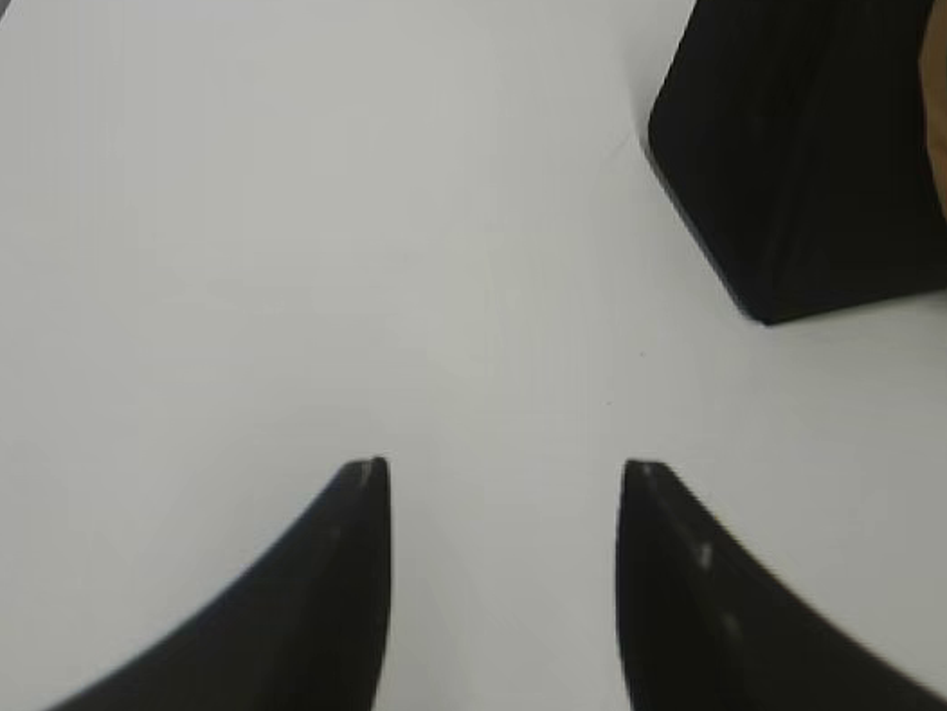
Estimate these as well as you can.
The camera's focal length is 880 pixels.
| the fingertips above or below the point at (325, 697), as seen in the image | above |
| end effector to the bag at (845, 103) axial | 28.0 centimetres |
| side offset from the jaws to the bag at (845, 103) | right: 14.7 centimetres |
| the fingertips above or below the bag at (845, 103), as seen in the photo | below |
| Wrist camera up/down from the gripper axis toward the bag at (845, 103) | up |
